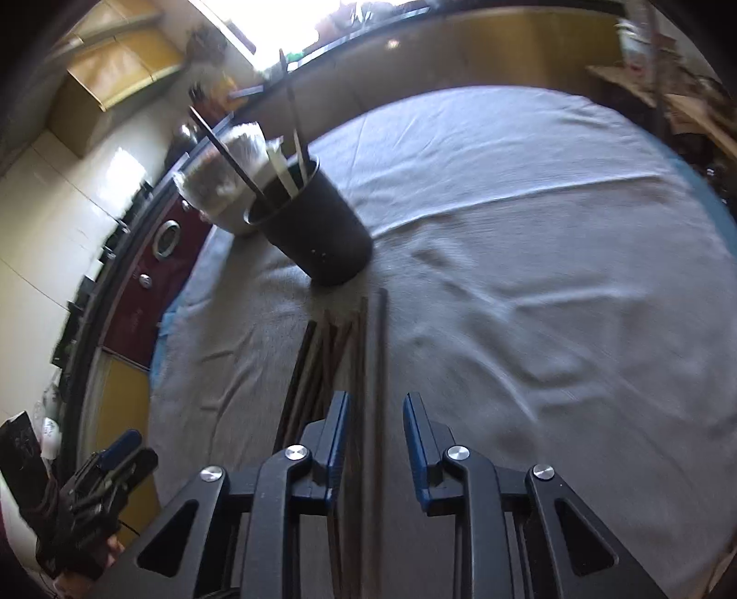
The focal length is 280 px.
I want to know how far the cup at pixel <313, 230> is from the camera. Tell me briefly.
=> Depth: 21.5 centimetres.
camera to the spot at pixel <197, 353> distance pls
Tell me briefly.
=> Approximately 35.5 centimetres.
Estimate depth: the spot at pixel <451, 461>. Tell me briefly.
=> Roughly 7.4 centimetres.
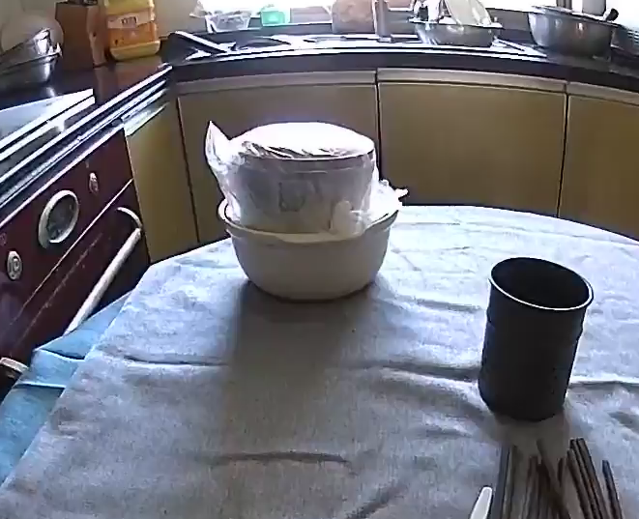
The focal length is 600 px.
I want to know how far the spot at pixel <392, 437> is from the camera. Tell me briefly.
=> Depth: 41.8 centimetres.
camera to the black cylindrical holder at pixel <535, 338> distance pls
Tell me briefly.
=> Approximately 40.3 centimetres.
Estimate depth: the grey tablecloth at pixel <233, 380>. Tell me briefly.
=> Roughly 48.6 centimetres.
